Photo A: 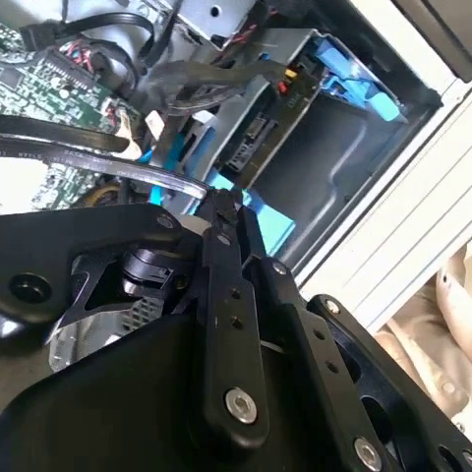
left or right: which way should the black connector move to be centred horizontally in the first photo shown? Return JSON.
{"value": "right"}
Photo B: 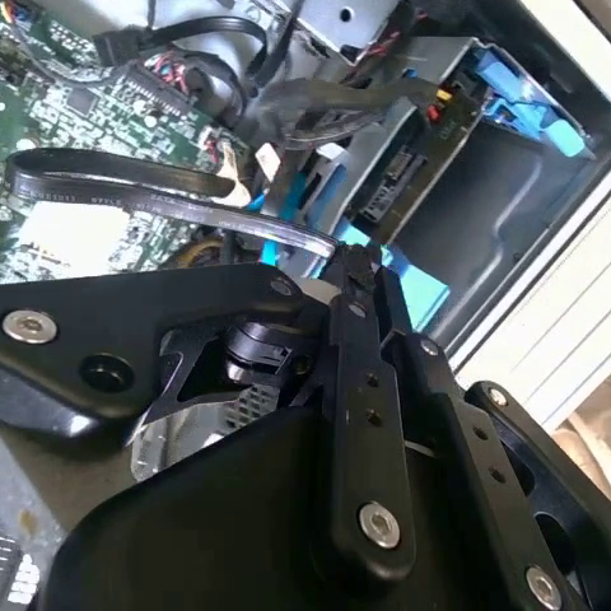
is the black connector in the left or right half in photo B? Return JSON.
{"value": "left"}
